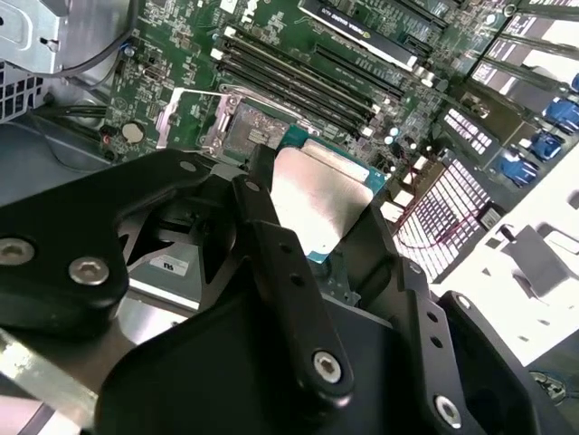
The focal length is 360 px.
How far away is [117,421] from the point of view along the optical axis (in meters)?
0.049

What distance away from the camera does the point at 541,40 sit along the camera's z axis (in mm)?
262

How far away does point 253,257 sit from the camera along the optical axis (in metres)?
0.084

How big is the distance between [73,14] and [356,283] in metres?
0.344

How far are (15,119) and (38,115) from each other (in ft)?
0.065

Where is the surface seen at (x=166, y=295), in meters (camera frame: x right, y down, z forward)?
(-0.090, 0.059, 0.266)

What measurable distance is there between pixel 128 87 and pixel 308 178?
27.0cm

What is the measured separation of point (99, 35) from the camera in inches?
12.66

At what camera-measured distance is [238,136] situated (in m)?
0.351

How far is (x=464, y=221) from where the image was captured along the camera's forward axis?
0.269m

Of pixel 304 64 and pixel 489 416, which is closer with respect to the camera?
pixel 489 416

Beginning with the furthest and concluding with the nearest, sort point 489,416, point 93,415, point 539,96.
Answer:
point 539,96, point 489,416, point 93,415

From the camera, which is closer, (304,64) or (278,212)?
(278,212)

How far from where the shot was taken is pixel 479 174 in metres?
0.278

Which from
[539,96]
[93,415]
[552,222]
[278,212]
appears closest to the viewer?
[93,415]

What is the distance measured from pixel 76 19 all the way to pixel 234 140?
17.3cm

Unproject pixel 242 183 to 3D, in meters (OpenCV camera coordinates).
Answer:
(-0.014, -0.010, 0.110)

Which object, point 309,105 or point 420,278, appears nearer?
point 420,278

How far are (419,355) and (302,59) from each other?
0.291 m

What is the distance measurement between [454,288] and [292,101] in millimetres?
209

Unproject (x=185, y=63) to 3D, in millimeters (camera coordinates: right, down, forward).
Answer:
(-92, -136, 319)

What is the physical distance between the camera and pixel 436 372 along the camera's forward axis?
0.240ft

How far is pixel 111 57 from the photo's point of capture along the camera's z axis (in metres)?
0.328
